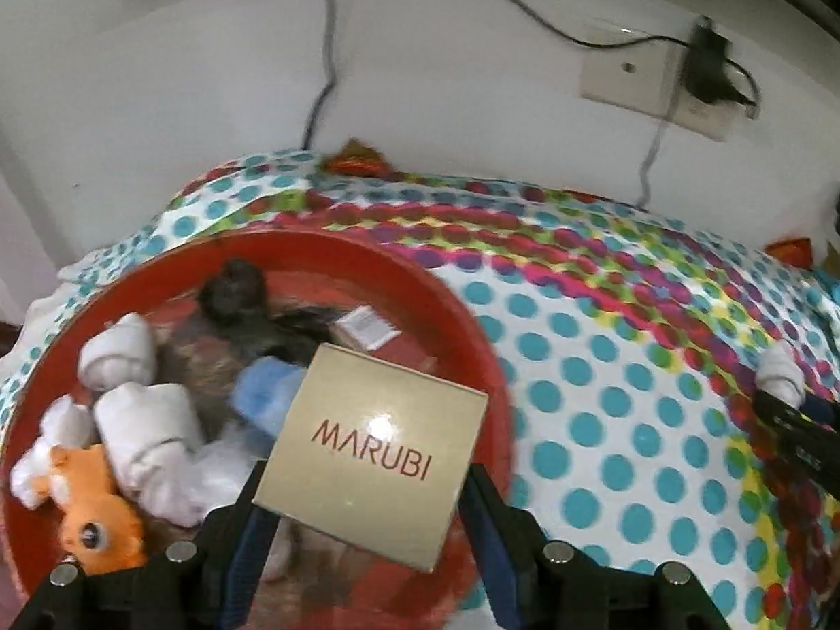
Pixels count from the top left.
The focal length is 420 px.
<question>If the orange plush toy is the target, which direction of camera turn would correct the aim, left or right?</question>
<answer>left</answer>
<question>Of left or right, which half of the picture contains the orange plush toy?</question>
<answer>left</answer>
